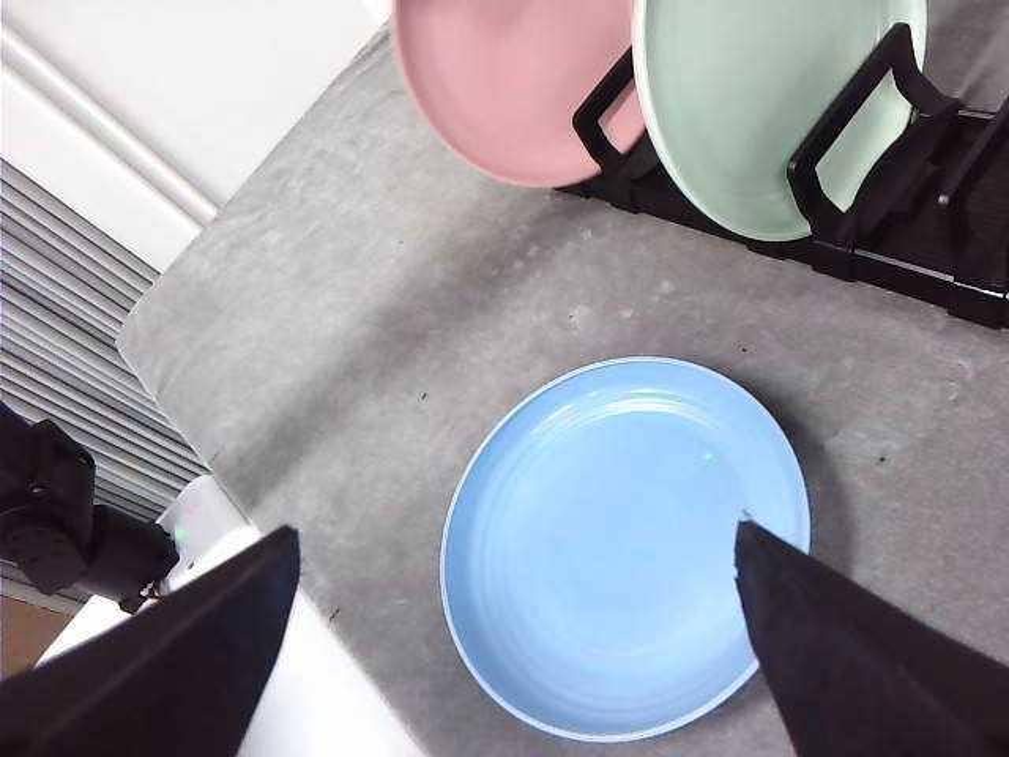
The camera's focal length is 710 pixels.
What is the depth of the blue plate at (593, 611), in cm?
35.2
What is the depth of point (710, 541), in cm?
35.0
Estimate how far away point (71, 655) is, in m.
0.081
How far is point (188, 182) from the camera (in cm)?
144.4
